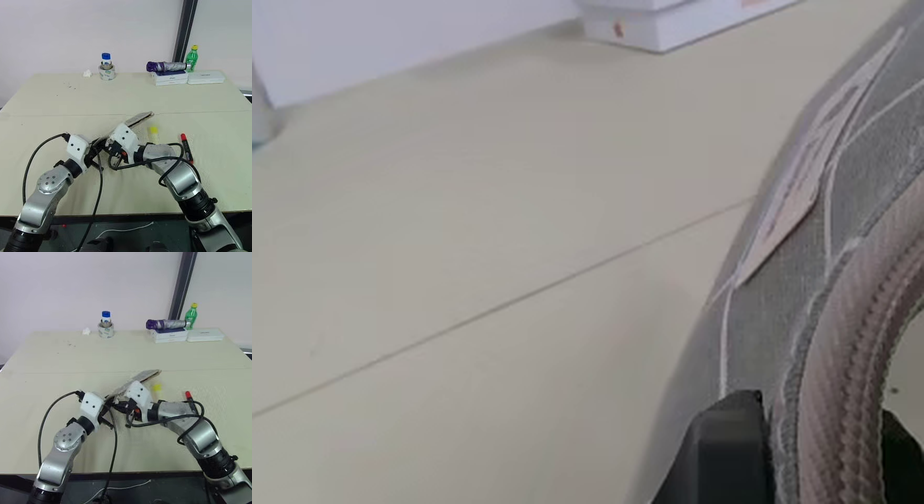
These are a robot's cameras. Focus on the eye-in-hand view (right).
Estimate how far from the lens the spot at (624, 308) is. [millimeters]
Roughly 281 millimeters.
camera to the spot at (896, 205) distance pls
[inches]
Roughly 3.2 inches.
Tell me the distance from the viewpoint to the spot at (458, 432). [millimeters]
Roughly 239 millimeters.
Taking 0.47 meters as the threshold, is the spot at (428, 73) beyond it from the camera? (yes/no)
Yes.
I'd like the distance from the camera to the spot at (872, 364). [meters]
Roughly 0.069 meters.
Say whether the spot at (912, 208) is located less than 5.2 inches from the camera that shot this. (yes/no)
Yes.
